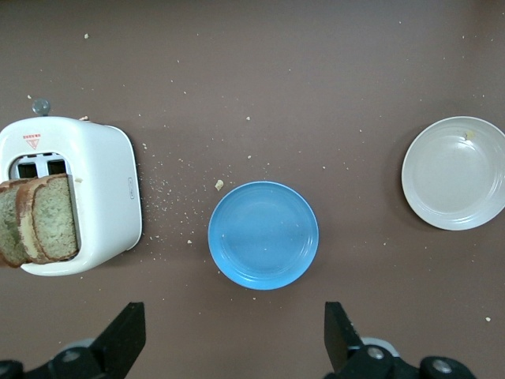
Hooking the toaster and towing it leftward across the picture would take it which way, toward the centre or away from the centre?
away from the centre
Would a person facing the camera need to reach to their right to get the toaster?
yes
